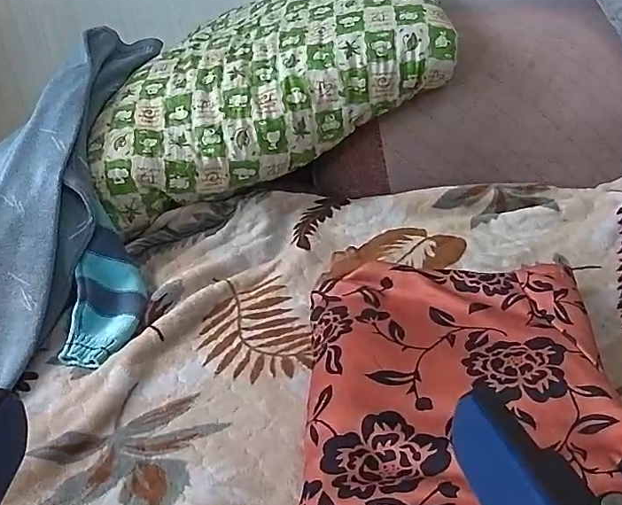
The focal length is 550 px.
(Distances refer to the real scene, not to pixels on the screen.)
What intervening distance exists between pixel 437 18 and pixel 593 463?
54.4cm

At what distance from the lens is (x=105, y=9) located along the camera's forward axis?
95.0cm

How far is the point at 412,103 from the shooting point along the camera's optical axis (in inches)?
27.53

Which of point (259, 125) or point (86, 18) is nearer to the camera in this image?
point (259, 125)

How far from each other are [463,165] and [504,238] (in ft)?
0.47

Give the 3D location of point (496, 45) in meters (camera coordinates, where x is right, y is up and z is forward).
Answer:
(0.275, 0.293, 0.714)

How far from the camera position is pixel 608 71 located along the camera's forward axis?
0.67 m

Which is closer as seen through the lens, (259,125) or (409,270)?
(409,270)

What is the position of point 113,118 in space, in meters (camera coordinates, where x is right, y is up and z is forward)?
(-0.254, 0.176, 0.661)

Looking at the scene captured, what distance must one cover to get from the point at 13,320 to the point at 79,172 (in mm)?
194

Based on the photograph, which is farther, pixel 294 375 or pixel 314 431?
pixel 294 375

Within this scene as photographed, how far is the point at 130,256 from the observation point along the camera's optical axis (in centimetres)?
65.3

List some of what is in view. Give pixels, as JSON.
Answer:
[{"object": "cloth", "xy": [451, 386]}]

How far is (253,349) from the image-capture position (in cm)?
51.2

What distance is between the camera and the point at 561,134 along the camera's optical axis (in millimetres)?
688

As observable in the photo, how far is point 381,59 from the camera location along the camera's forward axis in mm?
629

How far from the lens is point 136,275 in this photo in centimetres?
60.5
